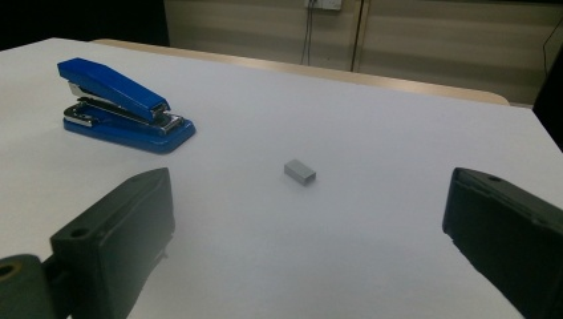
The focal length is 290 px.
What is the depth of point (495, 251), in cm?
6.8
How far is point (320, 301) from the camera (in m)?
0.152
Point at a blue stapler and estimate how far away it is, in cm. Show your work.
Position in the image: (120, 114)
Opposite edges: (113, 141), (131, 80)
Size in pixels = √((131 − 113)² + (141 − 80)²) = 64 px
Physical size ≈ 5.9 cm
Depth = focal length × physical size ÷ size in pixels = 290 × 5.9 ÷ 64 = 26.7 cm
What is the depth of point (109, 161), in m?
0.247
